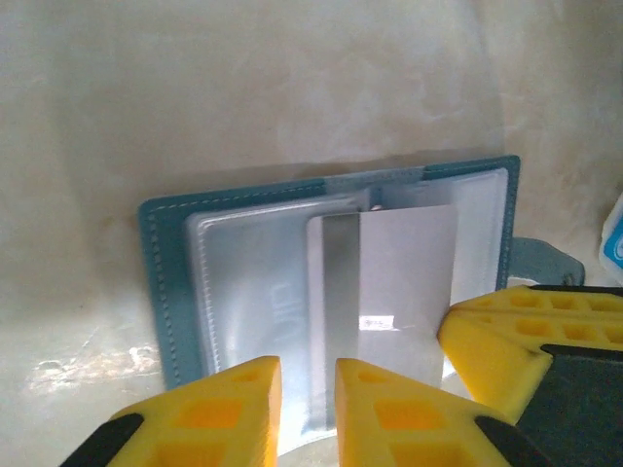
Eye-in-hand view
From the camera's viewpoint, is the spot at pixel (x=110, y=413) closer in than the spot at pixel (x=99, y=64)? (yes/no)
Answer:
No.
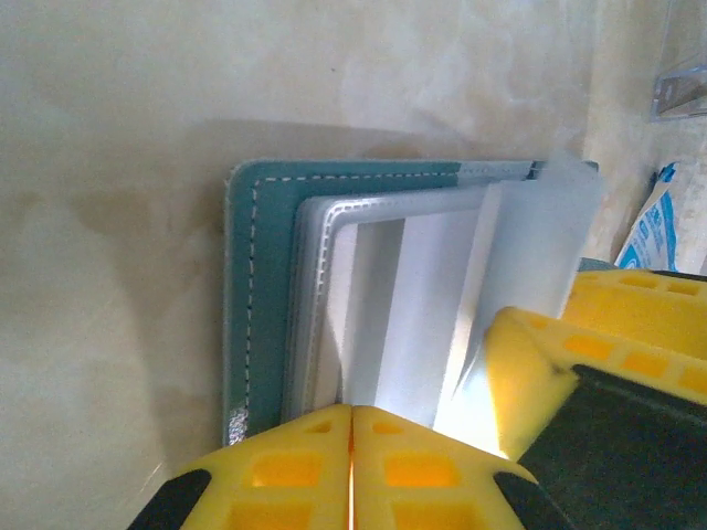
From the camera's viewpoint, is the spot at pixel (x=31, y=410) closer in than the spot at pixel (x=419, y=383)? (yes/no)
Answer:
Yes.
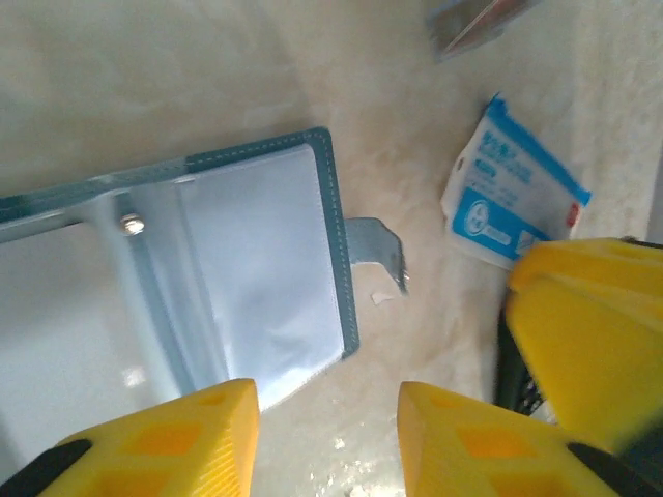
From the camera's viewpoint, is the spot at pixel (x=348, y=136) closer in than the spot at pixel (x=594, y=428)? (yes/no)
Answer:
No.
